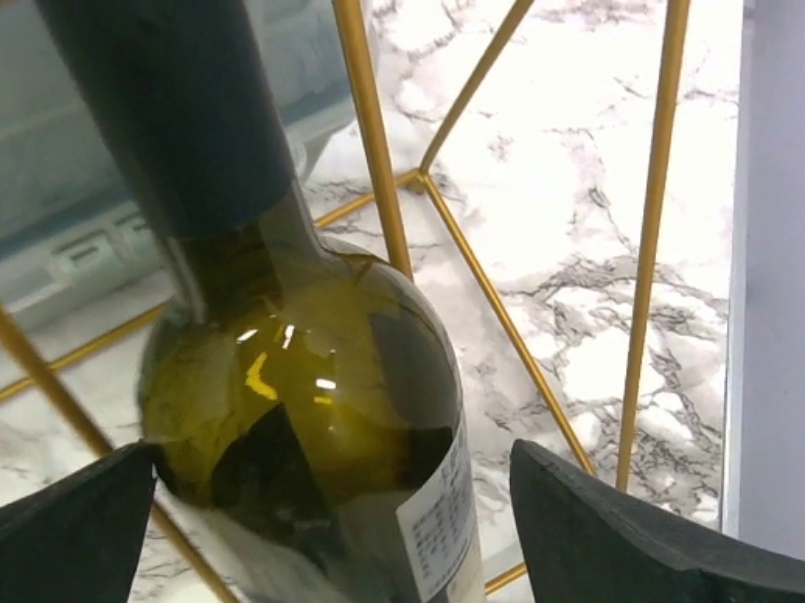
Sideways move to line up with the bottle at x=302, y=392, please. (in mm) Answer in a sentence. The left/right displacement of the bottle at x=302, y=392 relative to the tool tip is 3 millimeters to the left.
